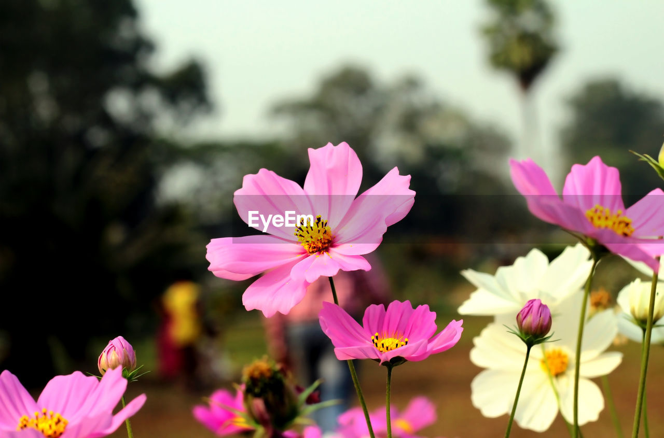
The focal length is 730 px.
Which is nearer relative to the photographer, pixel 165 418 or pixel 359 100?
pixel 165 418

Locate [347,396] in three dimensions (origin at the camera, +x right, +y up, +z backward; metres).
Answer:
(0.07, -0.81, -3.31)

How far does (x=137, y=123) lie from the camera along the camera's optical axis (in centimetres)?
2075

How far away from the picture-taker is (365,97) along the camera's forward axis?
93.0 feet

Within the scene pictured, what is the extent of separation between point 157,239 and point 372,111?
2086cm

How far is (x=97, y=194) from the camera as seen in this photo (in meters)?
6.89

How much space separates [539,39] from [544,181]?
2086cm

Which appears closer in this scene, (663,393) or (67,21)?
(663,393)

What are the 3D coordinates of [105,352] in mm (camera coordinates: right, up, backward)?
(-91, -54, -293)

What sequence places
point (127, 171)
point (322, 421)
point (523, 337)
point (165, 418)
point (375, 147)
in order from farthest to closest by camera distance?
1. point (375, 147)
2. point (127, 171)
3. point (165, 418)
4. point (322, 421)
5. point (523, 337)

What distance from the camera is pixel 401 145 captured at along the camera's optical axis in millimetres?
25938

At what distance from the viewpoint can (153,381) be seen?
712cm

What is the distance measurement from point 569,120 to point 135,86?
2378 centimetres

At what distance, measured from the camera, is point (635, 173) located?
29.3 metres

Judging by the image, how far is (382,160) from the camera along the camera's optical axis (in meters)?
25.3

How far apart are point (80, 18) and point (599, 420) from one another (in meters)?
19.2

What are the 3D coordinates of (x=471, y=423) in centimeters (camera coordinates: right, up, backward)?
(89, -131, -464)

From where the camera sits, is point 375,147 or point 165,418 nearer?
point 165,418

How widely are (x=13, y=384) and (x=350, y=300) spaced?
2.65m

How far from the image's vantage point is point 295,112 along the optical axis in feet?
91.2

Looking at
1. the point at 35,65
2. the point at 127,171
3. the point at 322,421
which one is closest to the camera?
the point at 322,421

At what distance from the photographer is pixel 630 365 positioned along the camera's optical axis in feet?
23.3

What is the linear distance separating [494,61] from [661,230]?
808 inches
